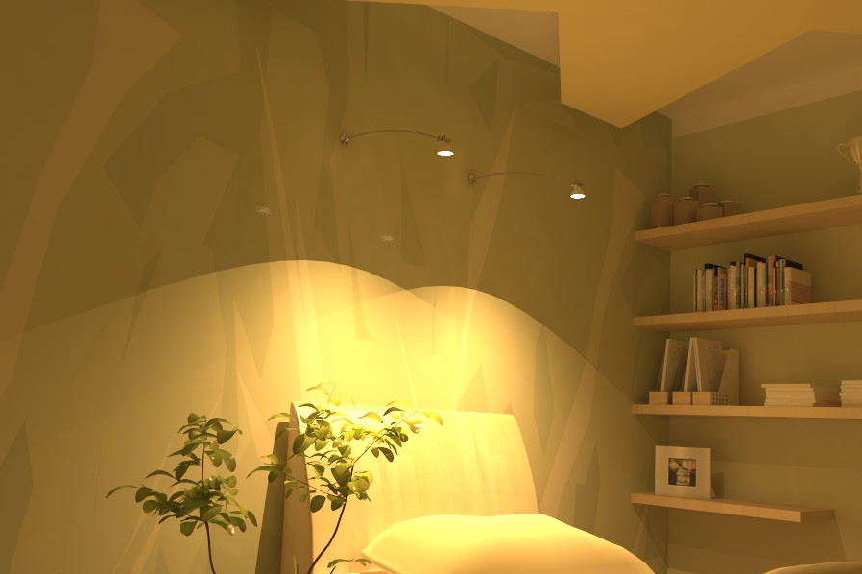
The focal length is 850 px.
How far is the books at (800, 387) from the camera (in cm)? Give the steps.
Edges: (761, 386), (838, 388)
Physical span: about 31.1 cm
Span in the image = sqrt((838 - 761)^2 + (388 - 386)^2) = 77 px
Depth = focal length * physical span / span in the image = 850 * 31.1 / 77 = 343.3 cm
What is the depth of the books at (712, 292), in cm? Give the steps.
Edges: (711, 269), (711, 310)
Physical span: about 18.2 cm
Span in the image = 310 - 269 = 41 px
Depth = focal length * physical span / span in the image = 850 * 18.2 / 41 = 377.3 cm
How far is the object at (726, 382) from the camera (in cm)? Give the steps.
Edges: (728, 349), (728, 405)
Physical span: about 24.6 cm
Span in the image = 405 - 349 = 56 px
Depth = focal length * physical span / span in the image = 850 * 24.6 / 56 = 373.4 cm
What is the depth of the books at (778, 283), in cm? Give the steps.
Edges: (776, 255), (776, 305)
Physical span: about 20.9 cm
Span in the image = 305 - 255 = 50 px
Depth = focal length * physical span / span in the image = 850 * 20.9 / 50 = 355.3 cm
